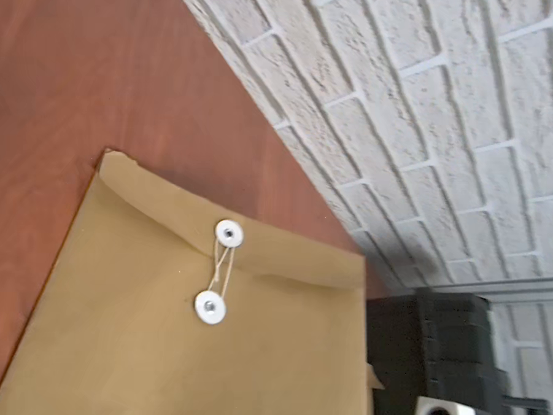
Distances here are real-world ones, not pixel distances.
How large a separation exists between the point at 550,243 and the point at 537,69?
0.39 m

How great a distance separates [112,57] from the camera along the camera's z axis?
33.9cm

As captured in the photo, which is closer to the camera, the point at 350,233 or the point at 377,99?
the point at 377,99

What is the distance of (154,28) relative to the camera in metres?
0.40

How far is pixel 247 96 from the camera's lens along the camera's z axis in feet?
1.81

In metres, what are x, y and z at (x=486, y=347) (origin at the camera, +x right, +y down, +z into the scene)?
(0.295, 0.197, 0.714)

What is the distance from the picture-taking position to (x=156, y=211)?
0.32 meters

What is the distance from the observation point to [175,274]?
0.31 m

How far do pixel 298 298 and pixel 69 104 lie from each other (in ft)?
0.73

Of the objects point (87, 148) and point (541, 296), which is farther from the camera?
point (541, 296)

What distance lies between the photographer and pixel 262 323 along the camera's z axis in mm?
315

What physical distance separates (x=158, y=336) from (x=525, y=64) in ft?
1.61

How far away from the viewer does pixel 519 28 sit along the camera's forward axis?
1.671 ft

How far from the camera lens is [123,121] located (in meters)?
0.34

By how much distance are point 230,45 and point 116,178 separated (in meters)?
0.28

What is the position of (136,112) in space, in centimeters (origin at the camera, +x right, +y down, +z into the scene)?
(-12.5, -7.9, 35.3)

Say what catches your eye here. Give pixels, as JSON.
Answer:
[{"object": "string", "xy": [220, 274]}]
